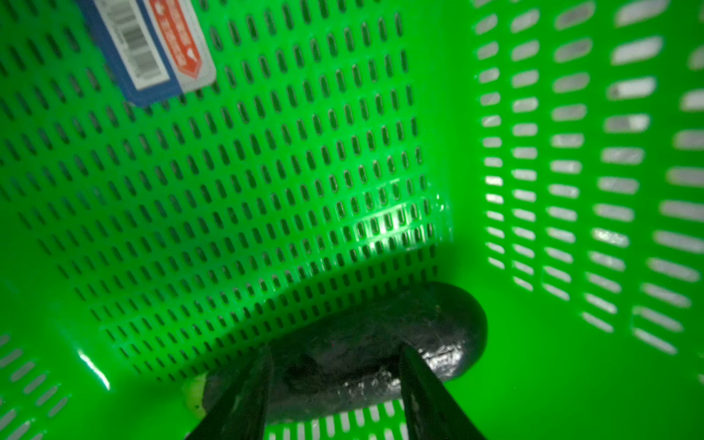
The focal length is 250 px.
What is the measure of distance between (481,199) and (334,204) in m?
0.071

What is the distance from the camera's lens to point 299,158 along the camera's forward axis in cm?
11.1

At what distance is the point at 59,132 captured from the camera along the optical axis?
0.322 ft

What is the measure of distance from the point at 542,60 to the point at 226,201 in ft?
0.426

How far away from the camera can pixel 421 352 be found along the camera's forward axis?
113mm

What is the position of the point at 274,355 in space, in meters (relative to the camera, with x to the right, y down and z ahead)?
(-0.033, 0.064, 0.125)

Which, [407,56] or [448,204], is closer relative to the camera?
[407,56]

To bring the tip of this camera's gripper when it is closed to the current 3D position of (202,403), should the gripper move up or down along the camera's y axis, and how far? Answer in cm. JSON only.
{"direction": "down", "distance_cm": 4.2}

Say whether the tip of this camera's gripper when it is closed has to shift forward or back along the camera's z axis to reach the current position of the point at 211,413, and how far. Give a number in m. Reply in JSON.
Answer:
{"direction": "back", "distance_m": 0.031}

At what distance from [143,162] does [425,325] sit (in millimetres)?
143

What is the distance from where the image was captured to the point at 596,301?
3.53 inches

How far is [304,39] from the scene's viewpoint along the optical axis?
0.097m

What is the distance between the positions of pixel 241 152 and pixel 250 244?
41 millimetres

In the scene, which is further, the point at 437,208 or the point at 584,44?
the point at 437,208

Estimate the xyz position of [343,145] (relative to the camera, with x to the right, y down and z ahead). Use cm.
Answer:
(0.2, -3.2, 11.1)

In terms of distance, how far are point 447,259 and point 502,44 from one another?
0.092 m

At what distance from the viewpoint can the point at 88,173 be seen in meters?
0.106

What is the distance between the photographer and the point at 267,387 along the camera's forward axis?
9.0cm

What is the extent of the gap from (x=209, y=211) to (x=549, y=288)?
0.501 feet

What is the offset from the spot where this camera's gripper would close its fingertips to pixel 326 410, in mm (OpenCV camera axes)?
(-7, 35, 23)

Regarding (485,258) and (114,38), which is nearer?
(114,38)

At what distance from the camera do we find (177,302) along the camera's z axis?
4.97 inches

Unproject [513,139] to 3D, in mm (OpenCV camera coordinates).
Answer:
(69, -30, 97)

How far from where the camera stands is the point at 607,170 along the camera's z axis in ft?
0.245

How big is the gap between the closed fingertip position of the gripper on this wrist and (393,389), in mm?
40
